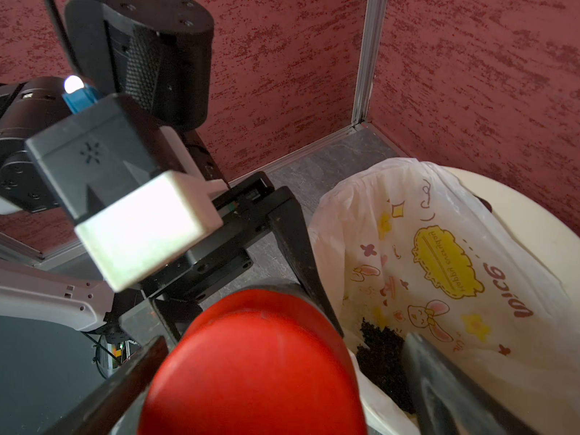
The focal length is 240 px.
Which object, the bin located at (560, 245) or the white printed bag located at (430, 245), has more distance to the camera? the white printed bag
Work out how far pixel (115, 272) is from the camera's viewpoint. 64 millimeters
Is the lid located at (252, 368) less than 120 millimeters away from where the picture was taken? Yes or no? yes
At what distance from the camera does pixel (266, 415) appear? 64 millimeters
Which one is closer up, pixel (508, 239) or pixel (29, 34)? pixel (508, 239)
